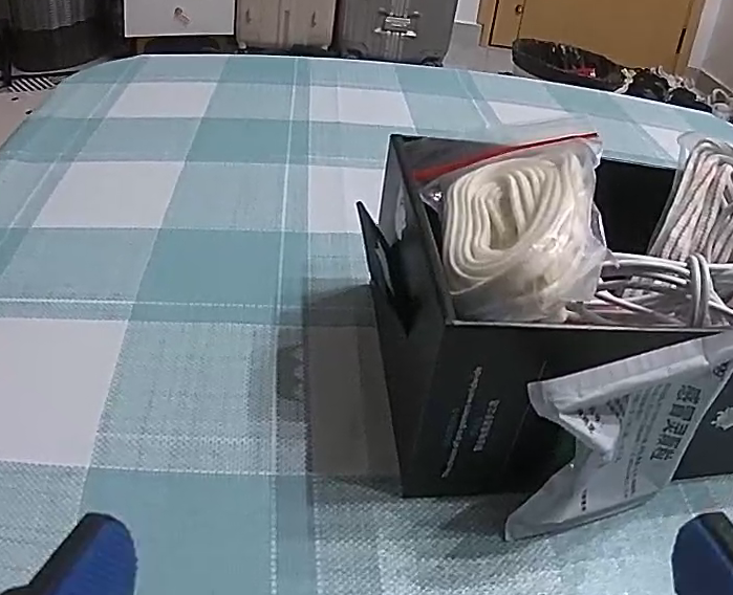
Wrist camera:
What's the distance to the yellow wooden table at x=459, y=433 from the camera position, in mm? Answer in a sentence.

I can't spot any yellow wooden table.

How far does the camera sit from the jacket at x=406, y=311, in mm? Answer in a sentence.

I don't see any jacket in this image.

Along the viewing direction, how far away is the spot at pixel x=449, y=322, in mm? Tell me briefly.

Looks like 160mm.

